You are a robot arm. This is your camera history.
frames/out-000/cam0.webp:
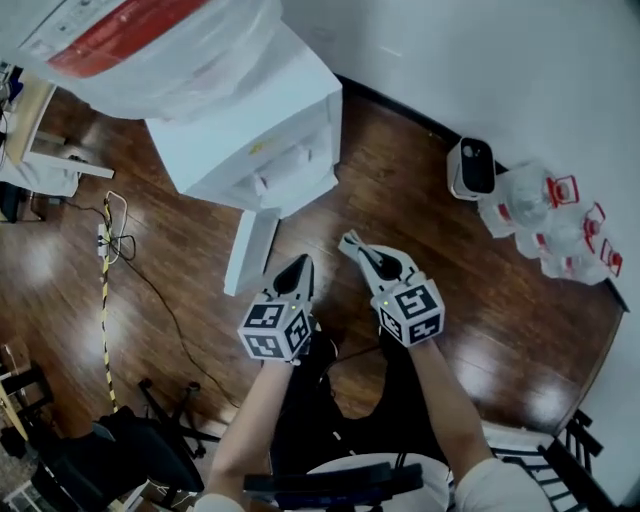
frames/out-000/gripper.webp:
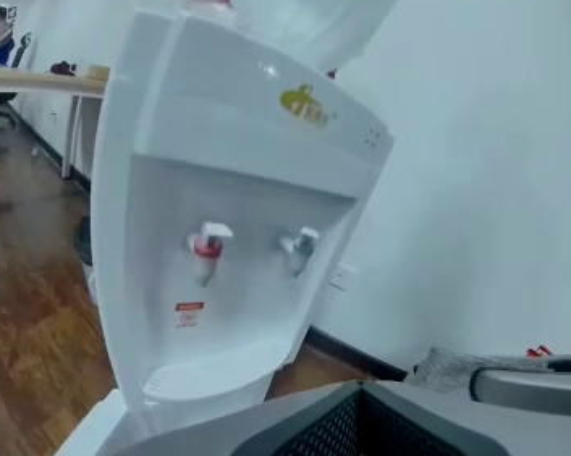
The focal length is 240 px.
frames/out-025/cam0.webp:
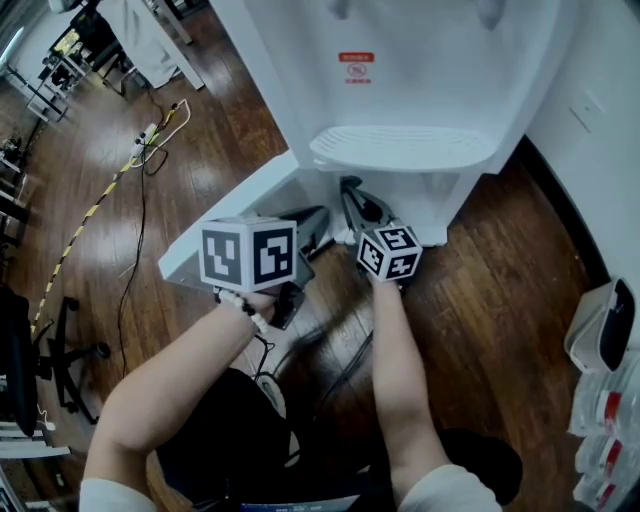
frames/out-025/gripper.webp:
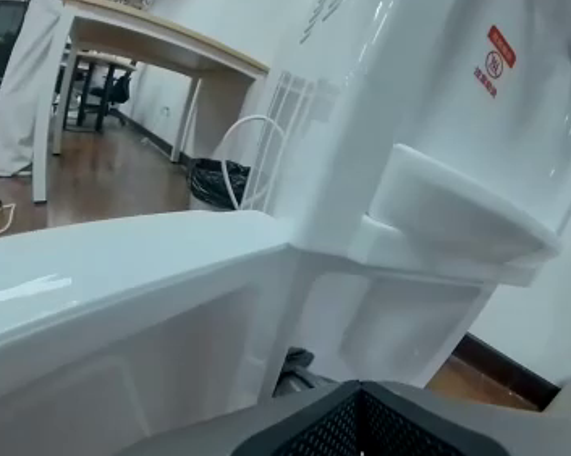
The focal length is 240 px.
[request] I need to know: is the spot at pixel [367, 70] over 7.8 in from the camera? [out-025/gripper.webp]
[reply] no
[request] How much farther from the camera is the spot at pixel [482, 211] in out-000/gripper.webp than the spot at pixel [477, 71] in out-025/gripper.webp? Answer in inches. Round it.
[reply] 19 in
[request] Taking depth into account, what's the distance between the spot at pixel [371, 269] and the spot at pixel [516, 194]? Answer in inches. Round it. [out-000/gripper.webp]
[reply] 22 in
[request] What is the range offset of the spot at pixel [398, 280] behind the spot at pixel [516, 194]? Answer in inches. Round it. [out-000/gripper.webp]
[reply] 9 in
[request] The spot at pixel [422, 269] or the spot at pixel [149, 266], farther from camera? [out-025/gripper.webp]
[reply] the spot at pixel [422, 269]
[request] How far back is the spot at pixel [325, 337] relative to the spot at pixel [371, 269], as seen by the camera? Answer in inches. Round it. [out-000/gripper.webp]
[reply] 5 in
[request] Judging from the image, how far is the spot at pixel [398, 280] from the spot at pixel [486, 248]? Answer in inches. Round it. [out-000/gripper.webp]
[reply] 13 in
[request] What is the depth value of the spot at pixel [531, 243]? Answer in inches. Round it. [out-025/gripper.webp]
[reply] 4 in
